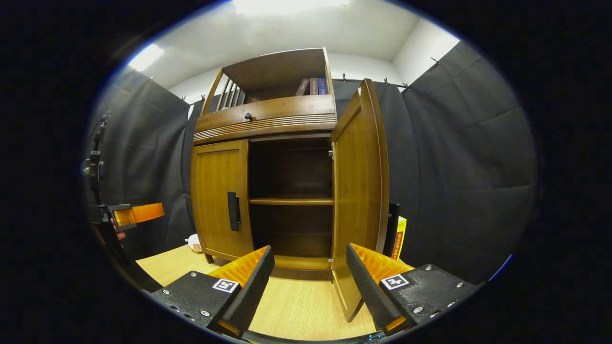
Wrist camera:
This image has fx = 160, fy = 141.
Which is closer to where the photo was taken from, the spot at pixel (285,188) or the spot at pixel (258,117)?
spot at pixel (258,117)
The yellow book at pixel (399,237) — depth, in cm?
48
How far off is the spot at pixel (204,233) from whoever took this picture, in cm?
52
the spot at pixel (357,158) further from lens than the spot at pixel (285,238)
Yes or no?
no
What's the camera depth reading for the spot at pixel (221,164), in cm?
51
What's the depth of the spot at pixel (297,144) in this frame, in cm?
58
